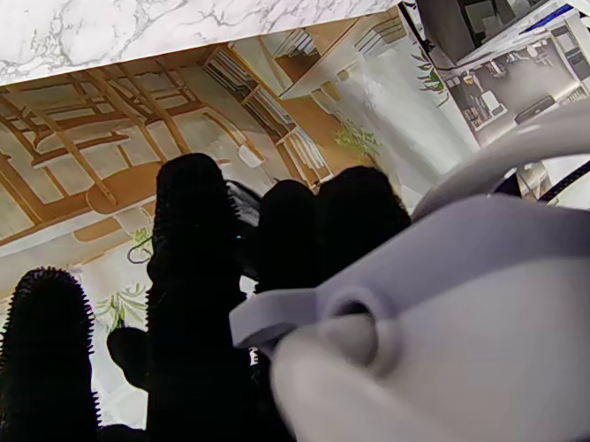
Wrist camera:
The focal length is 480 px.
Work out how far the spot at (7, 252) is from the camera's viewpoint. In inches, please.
Depth: 24.3 in.
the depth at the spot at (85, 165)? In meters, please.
Maybe 0.732 m.
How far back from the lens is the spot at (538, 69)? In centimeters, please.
Somewhere near 279.1 cm.
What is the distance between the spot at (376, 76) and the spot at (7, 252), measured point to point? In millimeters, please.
About 989 mm.
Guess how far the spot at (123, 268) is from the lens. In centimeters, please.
The camera is 68.2 cm from the spot at (123, 268).
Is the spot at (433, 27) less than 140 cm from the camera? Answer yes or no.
No.
